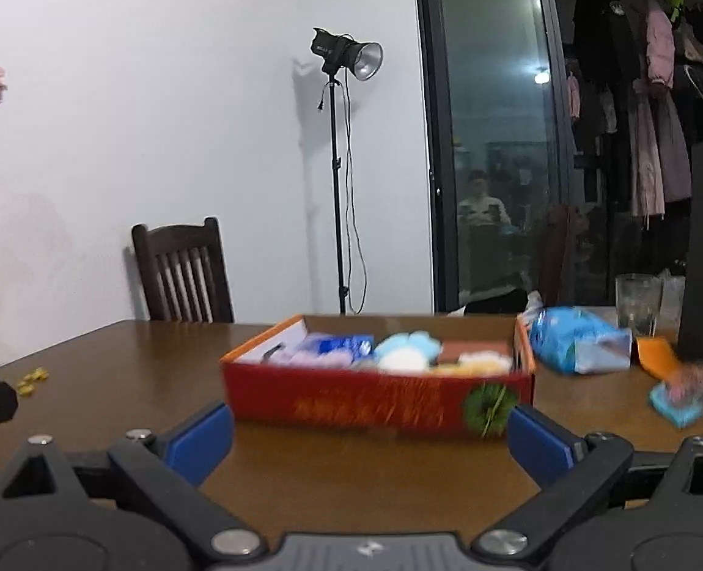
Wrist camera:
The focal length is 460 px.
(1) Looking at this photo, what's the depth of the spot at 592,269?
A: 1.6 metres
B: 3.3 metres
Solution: B
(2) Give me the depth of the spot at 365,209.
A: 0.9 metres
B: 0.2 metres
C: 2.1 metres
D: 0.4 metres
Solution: C
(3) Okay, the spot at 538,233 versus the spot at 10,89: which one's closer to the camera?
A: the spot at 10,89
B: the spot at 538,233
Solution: A
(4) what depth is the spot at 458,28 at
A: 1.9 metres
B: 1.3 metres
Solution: A
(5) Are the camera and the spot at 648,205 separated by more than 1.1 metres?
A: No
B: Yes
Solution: B
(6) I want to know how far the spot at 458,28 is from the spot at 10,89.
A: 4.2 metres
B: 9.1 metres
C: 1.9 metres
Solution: C
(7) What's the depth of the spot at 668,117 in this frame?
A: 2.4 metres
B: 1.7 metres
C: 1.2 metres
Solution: A
